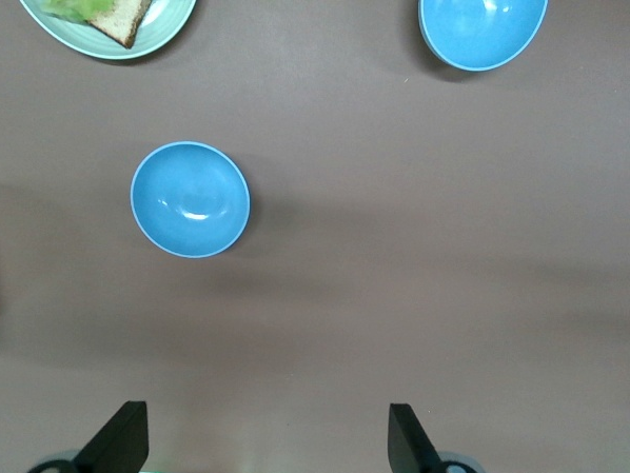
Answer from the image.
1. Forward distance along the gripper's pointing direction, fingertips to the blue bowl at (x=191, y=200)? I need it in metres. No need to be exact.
That'd be 0.34 metres.
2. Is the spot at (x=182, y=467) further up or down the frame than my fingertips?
The spot at (x=182, y=467) is further down in the frame.
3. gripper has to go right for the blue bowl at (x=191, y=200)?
No.
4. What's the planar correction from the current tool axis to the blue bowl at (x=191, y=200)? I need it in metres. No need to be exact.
Shift 0.12 metres to the left and 0.10 metres up.
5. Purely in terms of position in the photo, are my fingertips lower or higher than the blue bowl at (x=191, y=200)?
In the photo, the fingertips appear lower than the blue bowl at (x=191, y=200).
